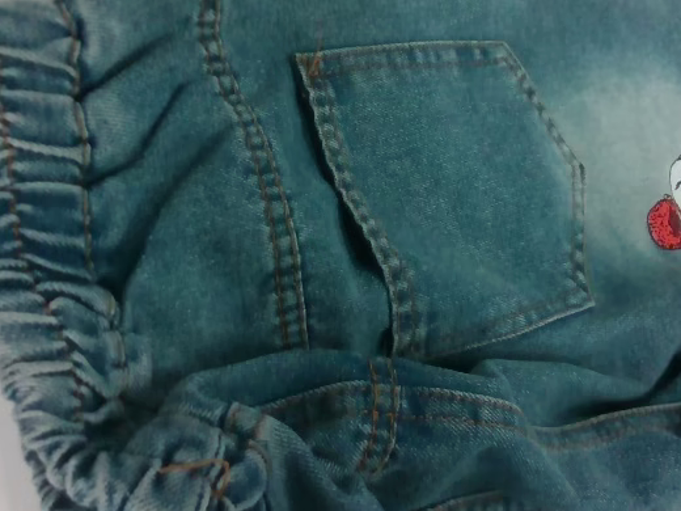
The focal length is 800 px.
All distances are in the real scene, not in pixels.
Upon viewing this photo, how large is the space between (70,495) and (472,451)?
11.7 cm

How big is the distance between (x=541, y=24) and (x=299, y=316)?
0.619ft

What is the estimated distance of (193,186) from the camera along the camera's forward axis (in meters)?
0.22

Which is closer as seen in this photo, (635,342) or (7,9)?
(7,9)

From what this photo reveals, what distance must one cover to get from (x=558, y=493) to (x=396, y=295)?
0.266ft

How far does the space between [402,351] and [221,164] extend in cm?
8.7

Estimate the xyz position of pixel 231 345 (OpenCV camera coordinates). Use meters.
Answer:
(-0.031, 0.026, 0.227)

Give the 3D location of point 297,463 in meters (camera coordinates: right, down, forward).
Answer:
(-0.011, 0.055, 0.213)

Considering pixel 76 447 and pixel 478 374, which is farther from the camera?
pixel 478 374

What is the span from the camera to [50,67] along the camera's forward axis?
8.12 inches

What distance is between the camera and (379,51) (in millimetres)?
292

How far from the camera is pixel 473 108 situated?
31.7 cm

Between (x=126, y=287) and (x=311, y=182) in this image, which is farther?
(x=311, y=182)

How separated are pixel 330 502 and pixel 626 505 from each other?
0.12m

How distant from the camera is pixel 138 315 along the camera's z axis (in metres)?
0.21

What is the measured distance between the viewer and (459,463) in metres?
0.24

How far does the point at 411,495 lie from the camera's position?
247mm

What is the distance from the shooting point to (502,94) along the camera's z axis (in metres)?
0.33

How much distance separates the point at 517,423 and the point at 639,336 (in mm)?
98

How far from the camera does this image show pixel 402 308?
265mm

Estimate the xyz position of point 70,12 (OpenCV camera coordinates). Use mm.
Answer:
(-71, -64, 209)

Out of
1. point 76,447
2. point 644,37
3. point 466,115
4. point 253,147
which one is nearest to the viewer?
point 76,447

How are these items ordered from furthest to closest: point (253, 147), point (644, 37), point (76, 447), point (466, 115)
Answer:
point (644, 37), point (466, 115), point (253, 147), point (76, 447)
